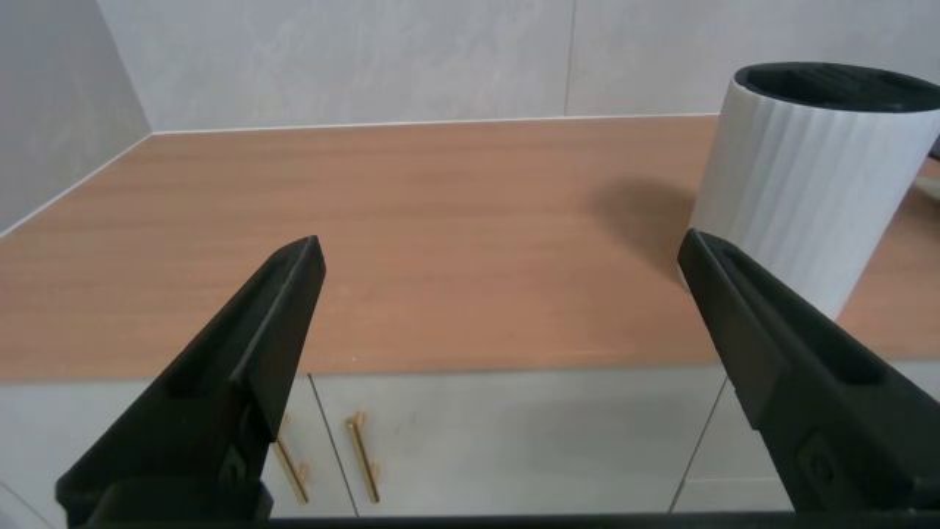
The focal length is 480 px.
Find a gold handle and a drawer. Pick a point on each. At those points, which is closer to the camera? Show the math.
Gold handle: at (357, 420), depth ≈ 46.9 cm
Drawer: at (547, 441), depth ≈ 51.7 cm
Comparison: 46.9 < 51.7
Closer to the camera: gold handle
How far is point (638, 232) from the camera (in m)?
0.584
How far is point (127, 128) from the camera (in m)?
0.836
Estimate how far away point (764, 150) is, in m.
0.374
